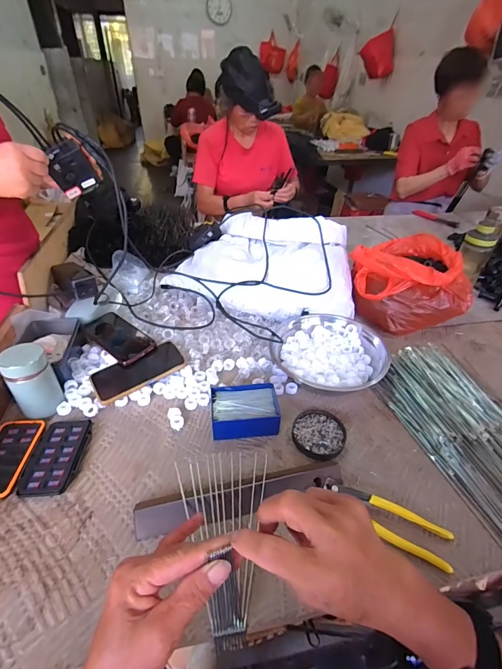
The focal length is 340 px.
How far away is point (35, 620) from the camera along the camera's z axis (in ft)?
1.179

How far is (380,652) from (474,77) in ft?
6.427

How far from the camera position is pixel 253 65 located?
4.059 feet

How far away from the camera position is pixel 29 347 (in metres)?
0.549

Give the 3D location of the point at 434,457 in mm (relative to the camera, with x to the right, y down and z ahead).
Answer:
(290, 194, 529)

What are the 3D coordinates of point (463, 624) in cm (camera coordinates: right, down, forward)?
(16.2, 22.1, 25.5)

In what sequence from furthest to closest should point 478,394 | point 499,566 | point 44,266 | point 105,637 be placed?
point 44,266, point 478,394, point 499,566, point 105,637

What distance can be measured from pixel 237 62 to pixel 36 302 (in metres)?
1.148

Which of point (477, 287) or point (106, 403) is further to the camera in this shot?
point (477, 287)

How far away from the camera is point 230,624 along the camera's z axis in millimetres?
355

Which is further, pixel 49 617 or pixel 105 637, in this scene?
pixel 49 617

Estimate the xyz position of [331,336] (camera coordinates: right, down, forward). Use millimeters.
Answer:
(172, 5, 721)

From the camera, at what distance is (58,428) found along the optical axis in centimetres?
54.6

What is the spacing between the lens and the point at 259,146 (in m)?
1.527

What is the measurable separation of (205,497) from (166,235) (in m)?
0.802

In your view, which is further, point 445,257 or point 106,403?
point 445,257

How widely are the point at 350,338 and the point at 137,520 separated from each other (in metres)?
0.511

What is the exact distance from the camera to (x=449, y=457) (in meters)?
0.526

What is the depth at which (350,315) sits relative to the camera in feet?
2.503

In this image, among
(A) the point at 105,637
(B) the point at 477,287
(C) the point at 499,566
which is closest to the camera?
(A) the point at 105,637

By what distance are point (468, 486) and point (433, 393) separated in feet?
0.543

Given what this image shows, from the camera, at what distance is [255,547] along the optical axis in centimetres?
22.4

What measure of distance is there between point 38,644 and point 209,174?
1567 mm
